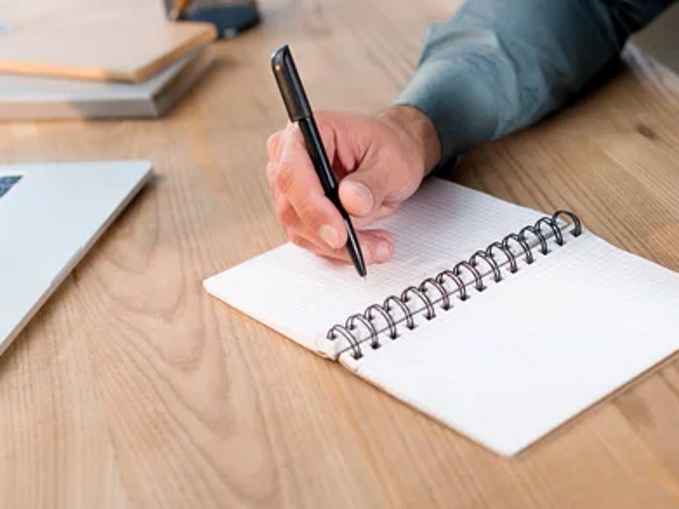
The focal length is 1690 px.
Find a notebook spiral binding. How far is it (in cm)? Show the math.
Pixel: (454, 282)
Edges: (329, 339), (577, 218)
Apparent size = sqrt((577 - 329)**2 + (339 - 218)**2) = 276 px
True size ~ 15.1 cm
Depth = focal length * true size / apparent size = 1690 * 15.1 / 276 = 92.5 cm
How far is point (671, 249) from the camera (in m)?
0.96
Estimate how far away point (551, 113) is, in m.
1.16
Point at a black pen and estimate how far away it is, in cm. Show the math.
Pixel: (313, 143)
Edges: (276, 51), (365, 275)
Apparent size = sqrt((365 - 276)**2 + (275 - 51)**2) = 241 px
True size ~ 13.7 cm
Depth = focal length * true size / apparent size = 1690 * 13.7 / 241 = 96.1 cm
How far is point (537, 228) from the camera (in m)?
0.97
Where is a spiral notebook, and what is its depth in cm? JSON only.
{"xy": [481, 315], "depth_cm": 90.4}
